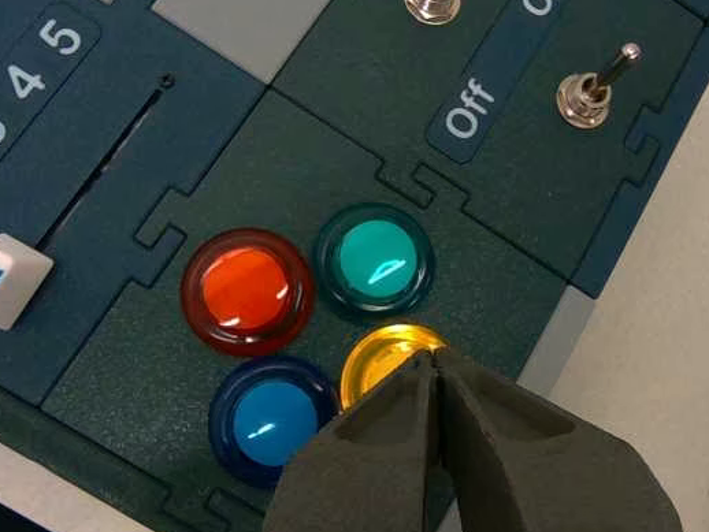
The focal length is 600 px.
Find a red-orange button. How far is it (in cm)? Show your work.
Position in the image: (247, 290)
Edge pixels: (179, 291), (314, 291)
Size in the image = 314 − 179 = 135 px
Real size ≈ 3.3 cm
Depth = focal length × real size ÷ size in the image = 600 × 3.3 ÷ 135 = 14.7 cm
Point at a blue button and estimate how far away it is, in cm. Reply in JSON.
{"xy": [275, 421], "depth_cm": 14.2}
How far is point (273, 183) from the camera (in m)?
0.156
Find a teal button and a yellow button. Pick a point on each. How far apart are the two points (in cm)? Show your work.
Teal button: at (372, 256), depth ≈ 15.0 cm
Yellow button: at (378, 357), depth ≈ 15.3 cm
Offset across the image ≈ 2.6 cm
Depth offset = 15.3 − 15.0 = 0.3 cm
Distance = √(offset across the image² + depth offset²) = √(2.6² + 0.3²) = 2.6 cm
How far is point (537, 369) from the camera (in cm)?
16.3
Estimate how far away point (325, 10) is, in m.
0.165
